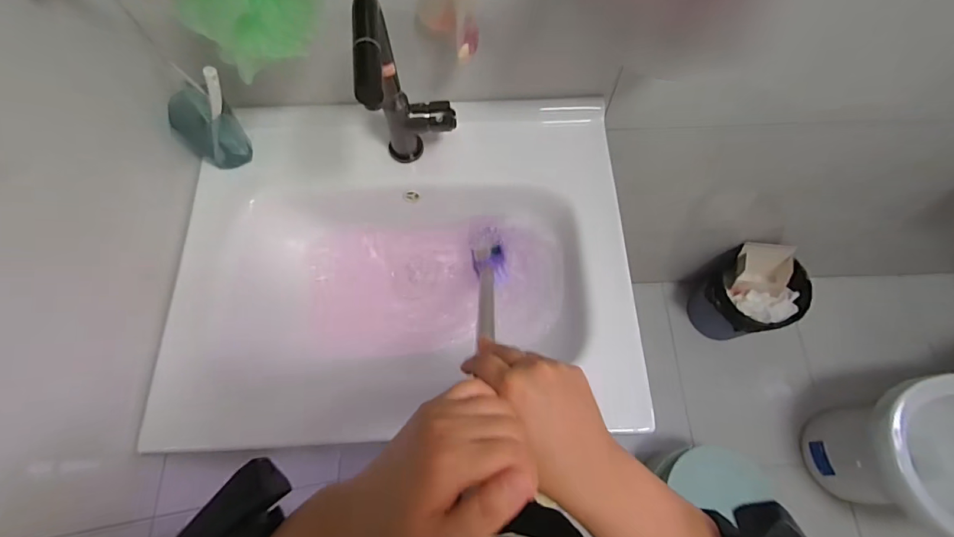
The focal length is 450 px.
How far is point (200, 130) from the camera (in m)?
0.597
